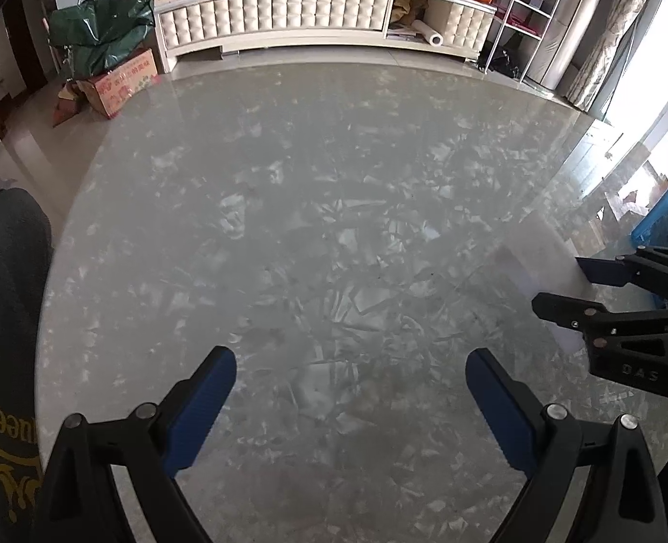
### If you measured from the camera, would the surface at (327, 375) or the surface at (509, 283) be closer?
The surface at (327, 375)

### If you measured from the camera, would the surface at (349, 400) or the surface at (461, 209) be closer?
The surface at (349, 400)

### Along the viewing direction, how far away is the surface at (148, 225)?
7.3 inches

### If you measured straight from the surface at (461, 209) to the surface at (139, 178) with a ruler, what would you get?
10.5 inches

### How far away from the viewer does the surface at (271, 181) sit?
8.2 inches

